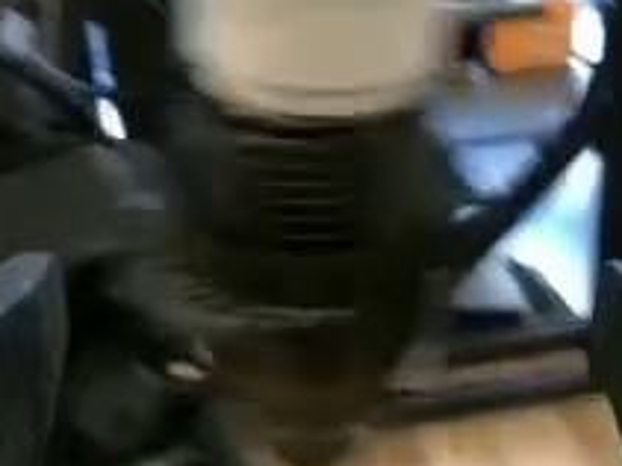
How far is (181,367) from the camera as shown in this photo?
0.26 m

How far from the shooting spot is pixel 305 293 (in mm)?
233

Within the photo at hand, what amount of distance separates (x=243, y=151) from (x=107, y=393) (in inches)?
3.01

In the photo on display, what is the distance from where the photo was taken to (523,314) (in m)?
0.81

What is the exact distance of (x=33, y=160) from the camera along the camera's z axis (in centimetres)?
27.9

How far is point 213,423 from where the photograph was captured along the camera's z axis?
25.8cm

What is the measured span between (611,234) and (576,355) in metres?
0.11

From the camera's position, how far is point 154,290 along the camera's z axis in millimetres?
248

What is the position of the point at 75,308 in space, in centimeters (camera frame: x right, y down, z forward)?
(-6.1, 1.9, 24.5)

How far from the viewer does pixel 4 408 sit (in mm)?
91

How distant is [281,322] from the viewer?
0.774 ft

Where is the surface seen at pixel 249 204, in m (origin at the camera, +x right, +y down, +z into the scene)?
(-0.015, -0.007, 0.226)

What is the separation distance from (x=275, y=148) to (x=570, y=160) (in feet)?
1.69

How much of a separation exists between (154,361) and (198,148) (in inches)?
2.50

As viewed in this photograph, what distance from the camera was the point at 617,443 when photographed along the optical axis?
2.383 feet

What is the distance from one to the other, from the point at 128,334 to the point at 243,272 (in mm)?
43

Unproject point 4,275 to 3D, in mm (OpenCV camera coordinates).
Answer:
(-32, 4, 98)
